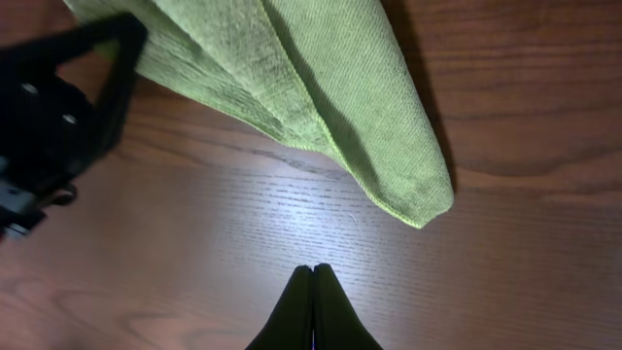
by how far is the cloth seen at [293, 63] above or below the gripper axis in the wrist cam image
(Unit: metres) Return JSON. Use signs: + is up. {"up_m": 0.053}
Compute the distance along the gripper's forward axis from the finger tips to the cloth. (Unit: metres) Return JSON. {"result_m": 0.122}
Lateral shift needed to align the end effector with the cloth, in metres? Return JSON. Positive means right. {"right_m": -0.010}
